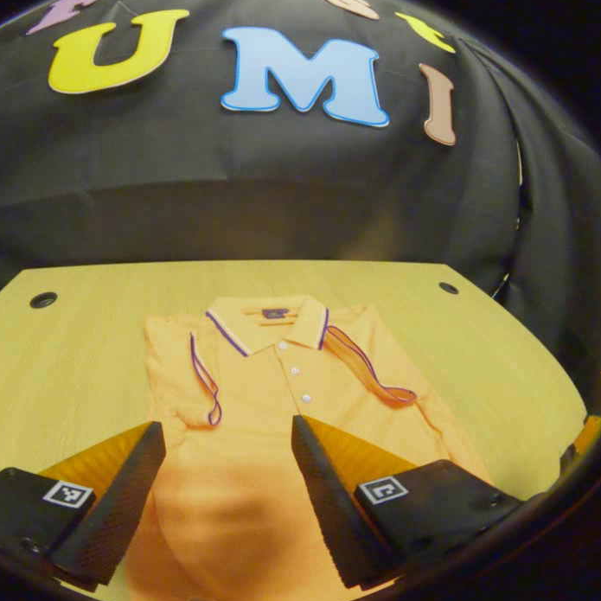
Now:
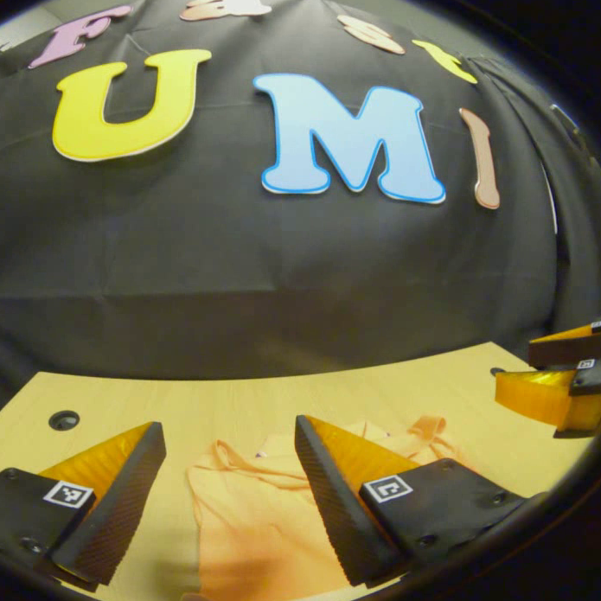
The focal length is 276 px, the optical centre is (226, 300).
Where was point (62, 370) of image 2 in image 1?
[43, 264]
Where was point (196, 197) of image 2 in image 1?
[166, 113]
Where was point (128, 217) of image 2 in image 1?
[109, 130]
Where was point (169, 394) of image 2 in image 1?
[134, 273]
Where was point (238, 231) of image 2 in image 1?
[198, 138]
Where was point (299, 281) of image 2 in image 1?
[249, 178]
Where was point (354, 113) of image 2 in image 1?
[309, 57]
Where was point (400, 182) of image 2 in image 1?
[344, 107]
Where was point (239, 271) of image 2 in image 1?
[198, 168]
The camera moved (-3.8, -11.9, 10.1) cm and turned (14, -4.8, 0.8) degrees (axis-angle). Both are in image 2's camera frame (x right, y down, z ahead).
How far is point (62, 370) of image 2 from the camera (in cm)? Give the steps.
Same point in image 1: (43, 264)
Lens distortion: too large to triangulate
Depth ≈ 53.3 cm
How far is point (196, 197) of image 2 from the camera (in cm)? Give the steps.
Same point in image 1: (166, 113)
Lens distortion: too large to triangulate
Depth ≈ 44.2 cm
